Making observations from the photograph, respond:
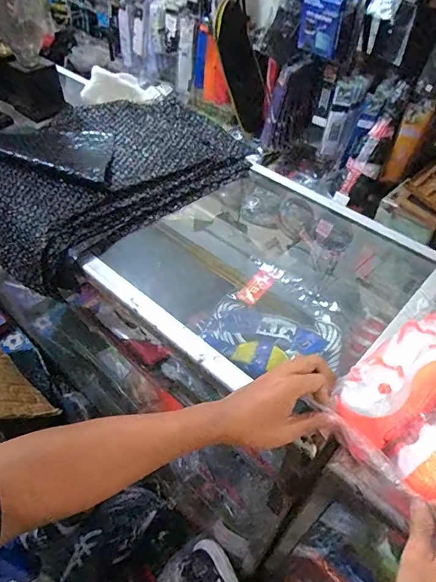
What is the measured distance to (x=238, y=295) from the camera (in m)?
0.74

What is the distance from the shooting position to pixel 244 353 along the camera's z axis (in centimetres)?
63.2

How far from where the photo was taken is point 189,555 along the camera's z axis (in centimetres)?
110.3

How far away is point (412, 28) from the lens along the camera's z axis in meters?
1.65

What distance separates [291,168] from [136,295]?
202.9cm

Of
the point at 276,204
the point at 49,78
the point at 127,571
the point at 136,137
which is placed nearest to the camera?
the point at 136,137

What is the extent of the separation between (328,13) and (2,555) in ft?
7.38

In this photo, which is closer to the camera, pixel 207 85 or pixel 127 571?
pixel 127 571

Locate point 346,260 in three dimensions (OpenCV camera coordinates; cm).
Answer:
(74.0, -17.5, 243.0)

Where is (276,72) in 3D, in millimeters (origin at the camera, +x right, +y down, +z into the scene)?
(286, -1060, 2072)

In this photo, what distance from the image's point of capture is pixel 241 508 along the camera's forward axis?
3.778ft

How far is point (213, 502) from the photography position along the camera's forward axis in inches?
46.10

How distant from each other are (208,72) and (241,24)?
302mm

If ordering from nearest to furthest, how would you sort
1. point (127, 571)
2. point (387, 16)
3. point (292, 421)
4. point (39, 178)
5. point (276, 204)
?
1. point (292, 421)
2. point (39, 178)
3. point (127, 571)
4. point (387, 16)
5. point (276, 204)

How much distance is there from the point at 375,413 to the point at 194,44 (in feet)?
8.35

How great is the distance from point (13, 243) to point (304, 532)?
1038 millimetres

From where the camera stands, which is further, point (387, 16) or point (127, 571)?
point (387, 16)

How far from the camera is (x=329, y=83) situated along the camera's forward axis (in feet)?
6.67

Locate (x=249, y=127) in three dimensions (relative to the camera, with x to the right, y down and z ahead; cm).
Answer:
(18.5, -95.0, 247.7)

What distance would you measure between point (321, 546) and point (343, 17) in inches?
75.92

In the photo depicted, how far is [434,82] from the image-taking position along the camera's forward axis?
1.71 m

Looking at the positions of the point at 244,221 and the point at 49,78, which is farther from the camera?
the point at 244,221

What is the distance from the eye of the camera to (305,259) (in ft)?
8.20
